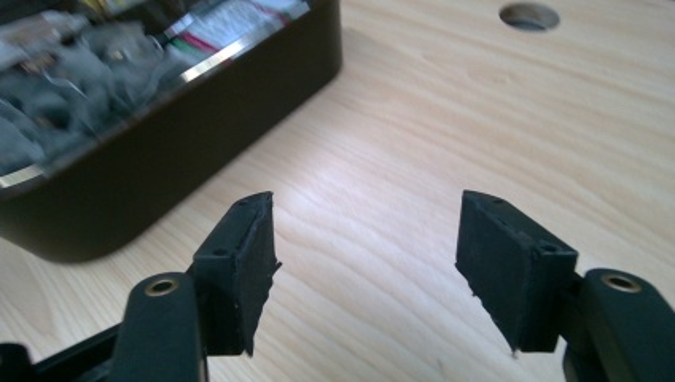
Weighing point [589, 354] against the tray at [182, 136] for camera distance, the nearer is point [589, 354].
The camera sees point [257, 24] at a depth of 22 cm.
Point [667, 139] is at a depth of 21 cm.
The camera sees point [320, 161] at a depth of 22 cm.
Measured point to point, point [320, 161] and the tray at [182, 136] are 8 cm apart.
